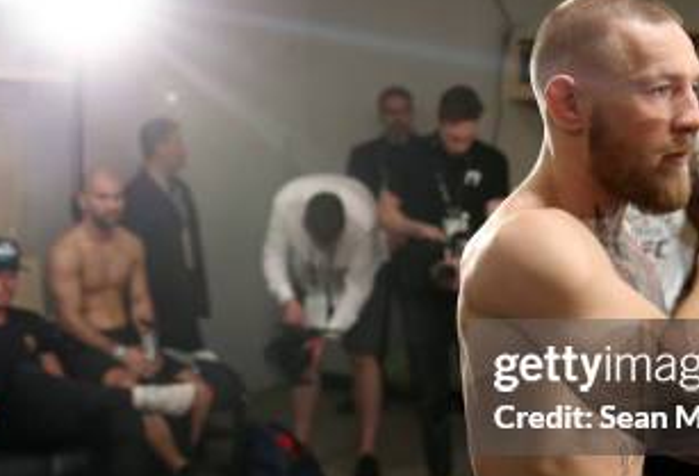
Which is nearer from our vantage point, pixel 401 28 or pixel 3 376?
pixel 3 376

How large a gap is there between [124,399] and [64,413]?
0.19 m

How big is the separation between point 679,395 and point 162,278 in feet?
13.3

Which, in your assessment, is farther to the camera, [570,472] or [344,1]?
[344,1]

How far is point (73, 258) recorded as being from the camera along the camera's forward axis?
4576 mm

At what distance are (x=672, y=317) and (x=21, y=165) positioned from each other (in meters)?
4.60

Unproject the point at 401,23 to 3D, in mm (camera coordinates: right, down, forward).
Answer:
(283, -1156, 6662)

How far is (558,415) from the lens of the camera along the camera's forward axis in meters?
1.39

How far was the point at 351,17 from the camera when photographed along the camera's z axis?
687 cm

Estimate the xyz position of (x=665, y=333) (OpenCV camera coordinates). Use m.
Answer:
(0.33, 0.10, 1.27)

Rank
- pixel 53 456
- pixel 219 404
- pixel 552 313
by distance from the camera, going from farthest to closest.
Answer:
pixel 219 404
pixel 53 456
pixel 552 313

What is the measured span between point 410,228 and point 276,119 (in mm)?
2311

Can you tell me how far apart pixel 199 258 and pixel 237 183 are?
1.06 metres

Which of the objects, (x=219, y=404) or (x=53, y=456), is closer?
(x=53, y=456)

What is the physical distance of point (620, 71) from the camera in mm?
1308

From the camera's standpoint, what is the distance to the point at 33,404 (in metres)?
3.99

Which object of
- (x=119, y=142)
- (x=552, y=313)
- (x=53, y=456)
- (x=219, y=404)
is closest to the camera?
(x=552, y=313)

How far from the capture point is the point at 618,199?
1.38 metres

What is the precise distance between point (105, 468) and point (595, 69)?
305cm

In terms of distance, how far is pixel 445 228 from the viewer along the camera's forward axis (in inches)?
184

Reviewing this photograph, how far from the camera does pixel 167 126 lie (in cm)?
521

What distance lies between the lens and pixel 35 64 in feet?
18.1

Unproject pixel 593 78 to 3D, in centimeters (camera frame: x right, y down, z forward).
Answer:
(26, -17, 133)
